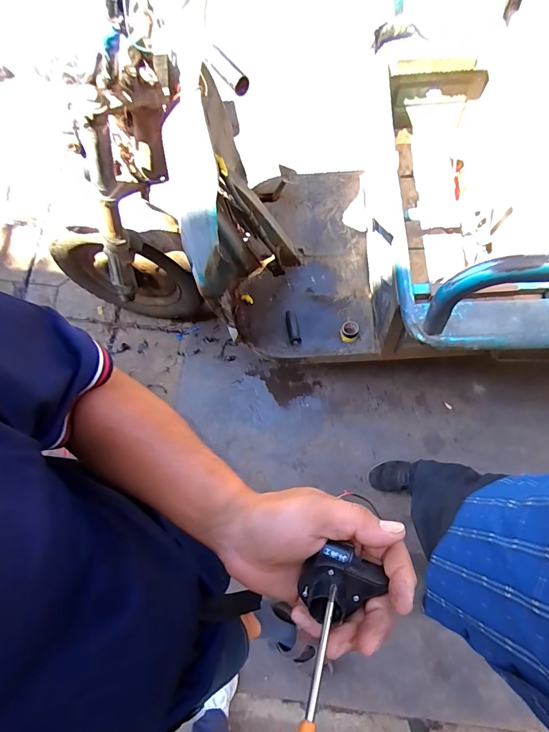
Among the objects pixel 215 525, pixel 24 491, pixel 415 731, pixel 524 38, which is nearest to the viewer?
pixel 24 491

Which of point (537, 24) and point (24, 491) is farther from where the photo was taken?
point (537, 24)

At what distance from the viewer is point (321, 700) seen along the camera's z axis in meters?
1.128

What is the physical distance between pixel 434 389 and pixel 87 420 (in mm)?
1266

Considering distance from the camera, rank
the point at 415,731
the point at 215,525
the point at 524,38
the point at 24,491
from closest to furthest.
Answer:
the point at 24,491 < the point at 215,525 < the point at 415,731 < the point at 524,38

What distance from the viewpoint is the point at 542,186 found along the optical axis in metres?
1.193

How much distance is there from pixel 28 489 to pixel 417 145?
4.445ft

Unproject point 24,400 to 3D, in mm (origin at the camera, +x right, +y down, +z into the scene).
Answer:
(-166, 26, 274)

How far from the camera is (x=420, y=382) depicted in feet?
4.466

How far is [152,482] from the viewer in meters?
0.317

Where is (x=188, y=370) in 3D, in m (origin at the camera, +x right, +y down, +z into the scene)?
(-0.326, 0.034, 1.544)

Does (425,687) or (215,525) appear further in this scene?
(425,687)

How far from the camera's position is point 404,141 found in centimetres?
118.1

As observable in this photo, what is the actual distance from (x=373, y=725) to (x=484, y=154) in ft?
6.252

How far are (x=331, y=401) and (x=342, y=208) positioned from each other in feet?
2.243

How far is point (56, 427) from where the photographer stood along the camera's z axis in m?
0.316

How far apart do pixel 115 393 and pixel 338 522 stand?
234 millimetres

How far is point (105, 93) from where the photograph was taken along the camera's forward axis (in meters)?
0.748

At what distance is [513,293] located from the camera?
2.547ft

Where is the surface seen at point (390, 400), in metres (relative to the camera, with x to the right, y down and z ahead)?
(0.459, 0.140, 1.370)

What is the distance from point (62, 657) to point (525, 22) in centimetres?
166.3

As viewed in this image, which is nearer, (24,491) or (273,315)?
(24,491)

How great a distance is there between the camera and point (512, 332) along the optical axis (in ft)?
2.426
